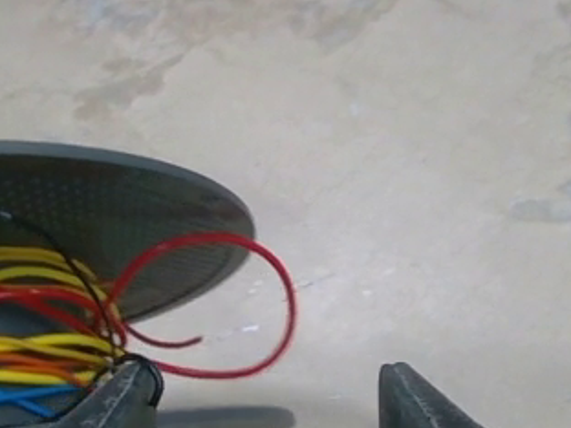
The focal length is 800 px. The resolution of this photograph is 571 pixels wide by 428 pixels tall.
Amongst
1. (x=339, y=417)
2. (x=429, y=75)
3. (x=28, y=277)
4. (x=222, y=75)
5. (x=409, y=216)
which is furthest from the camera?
(x=222, y=75)

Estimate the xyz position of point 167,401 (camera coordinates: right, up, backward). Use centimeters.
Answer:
(-5.7, -9.1, -37.7)

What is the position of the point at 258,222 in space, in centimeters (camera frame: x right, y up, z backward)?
(-1.4, -0.5, -42.2)

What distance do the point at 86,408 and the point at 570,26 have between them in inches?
16.01

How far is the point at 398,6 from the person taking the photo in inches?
19.12

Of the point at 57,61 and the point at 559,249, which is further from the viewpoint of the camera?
the point at 57,61

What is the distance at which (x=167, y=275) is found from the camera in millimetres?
257

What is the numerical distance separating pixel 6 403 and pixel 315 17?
13.71 inches

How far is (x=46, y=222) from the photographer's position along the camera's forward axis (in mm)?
209

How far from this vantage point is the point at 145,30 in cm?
52.1

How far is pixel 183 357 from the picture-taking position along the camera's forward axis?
388mm

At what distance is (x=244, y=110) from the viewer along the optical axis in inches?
18.35

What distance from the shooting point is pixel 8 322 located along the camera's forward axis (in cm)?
20.9

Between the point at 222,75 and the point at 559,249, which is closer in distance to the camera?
the point at 559,249

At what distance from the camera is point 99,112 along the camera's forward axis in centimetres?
49.0

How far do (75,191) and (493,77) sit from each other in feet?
0.99

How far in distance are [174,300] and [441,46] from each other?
257 millimetres

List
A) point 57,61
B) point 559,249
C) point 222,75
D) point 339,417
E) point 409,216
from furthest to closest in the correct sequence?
1. point 57,61
2. point 222,75
3. point 409,216
4. point 559,249
5. point 339,417

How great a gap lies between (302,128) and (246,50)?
0.07 meters

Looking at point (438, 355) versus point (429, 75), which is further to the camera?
point (429, 75)

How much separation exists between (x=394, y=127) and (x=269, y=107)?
7.4 centimetres

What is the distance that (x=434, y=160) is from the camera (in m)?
0.42

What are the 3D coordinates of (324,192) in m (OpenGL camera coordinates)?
(0.020, 0.010, -0.424)
